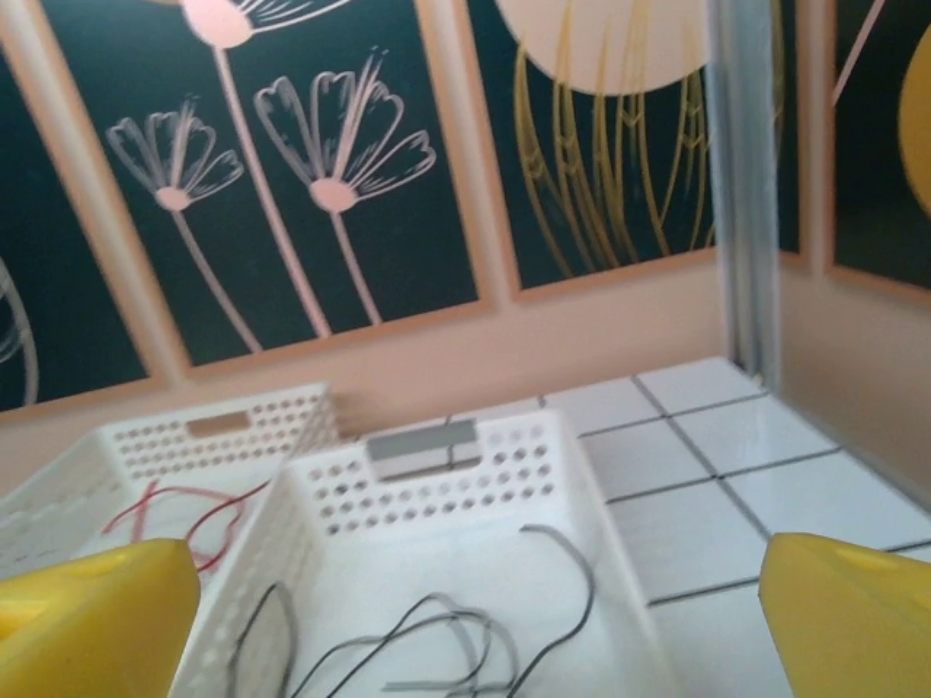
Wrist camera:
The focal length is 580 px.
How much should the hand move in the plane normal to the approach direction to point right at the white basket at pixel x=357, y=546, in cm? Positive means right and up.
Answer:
[-8.2, -24.1]
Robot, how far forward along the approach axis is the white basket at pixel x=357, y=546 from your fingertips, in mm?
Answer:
246
